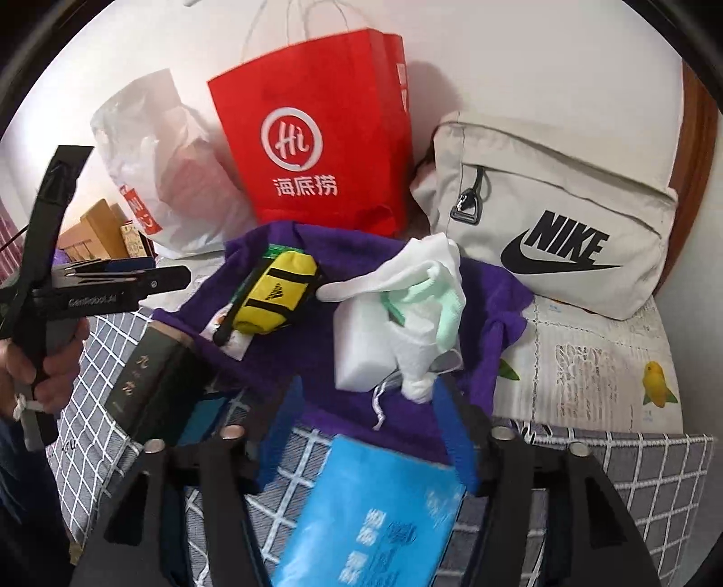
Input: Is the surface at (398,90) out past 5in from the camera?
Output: Yes.
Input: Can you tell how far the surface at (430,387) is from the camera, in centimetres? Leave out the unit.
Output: 20.4
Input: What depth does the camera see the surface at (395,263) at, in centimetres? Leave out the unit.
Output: 22.6
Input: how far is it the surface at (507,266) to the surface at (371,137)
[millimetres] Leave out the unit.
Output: 198
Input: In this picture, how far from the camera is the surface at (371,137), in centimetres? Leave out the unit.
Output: 25.2
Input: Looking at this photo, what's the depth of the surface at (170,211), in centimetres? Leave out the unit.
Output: 31.5
